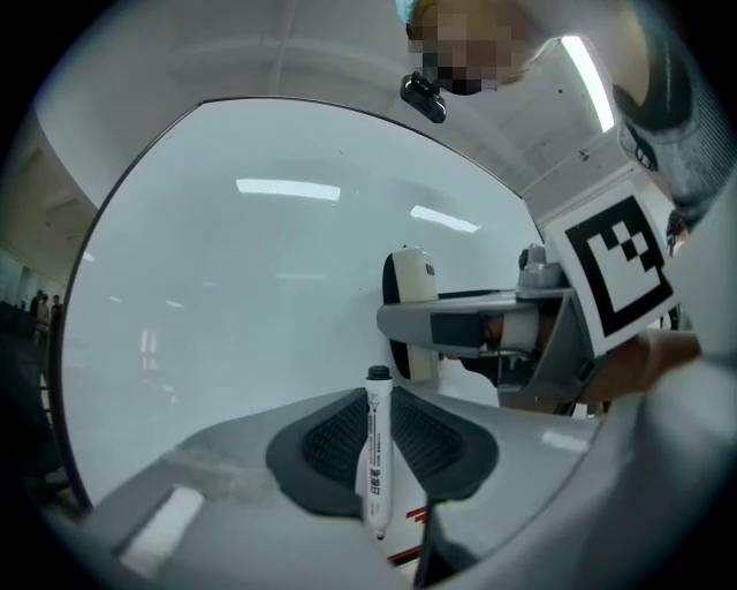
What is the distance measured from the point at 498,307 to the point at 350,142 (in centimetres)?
33.0

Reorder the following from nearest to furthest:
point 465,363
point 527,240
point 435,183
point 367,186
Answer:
point 465,363 → point 367,186 → point 435,183 → point 527,240

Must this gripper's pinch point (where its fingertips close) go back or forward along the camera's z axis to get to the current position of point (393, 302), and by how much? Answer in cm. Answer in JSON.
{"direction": "forward", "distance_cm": 2.3}

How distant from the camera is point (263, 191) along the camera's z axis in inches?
6.53

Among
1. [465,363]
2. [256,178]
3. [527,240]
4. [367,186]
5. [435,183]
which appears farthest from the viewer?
[527,240]

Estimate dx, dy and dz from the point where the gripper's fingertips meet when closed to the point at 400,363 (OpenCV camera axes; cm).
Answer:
(1.7, 0.3, 3.1)

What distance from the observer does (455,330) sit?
0.311 feet

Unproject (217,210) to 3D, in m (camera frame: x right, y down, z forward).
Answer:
(-0.169, -0.096, 0.142)

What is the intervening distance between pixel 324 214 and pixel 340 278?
8.0 centimetres

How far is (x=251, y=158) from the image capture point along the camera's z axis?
17.1 centimetres

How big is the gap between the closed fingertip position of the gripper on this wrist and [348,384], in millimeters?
56

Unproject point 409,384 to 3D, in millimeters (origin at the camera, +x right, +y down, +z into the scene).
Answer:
(40, 91, 167)

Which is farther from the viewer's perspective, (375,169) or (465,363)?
(375,169)

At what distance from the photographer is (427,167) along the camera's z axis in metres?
0.290

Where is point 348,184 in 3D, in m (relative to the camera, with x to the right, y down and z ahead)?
(-0.030, -0.151, 0.209)

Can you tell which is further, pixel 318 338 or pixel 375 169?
pixel 375 169

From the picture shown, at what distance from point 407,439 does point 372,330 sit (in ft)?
0.339

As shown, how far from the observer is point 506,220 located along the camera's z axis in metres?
0.356

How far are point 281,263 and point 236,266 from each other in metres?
0.044

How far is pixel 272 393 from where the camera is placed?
0.126 m

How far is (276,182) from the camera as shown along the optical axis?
175 mm

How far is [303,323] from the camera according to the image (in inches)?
5.93

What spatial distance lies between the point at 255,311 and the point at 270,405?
0.083 metres

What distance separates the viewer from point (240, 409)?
0.369 feet

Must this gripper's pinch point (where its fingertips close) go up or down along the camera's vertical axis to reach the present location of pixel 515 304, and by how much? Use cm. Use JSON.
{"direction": "up", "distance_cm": 4.9}

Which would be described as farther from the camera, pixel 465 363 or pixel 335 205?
pixel 335 205

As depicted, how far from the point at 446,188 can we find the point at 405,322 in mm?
311
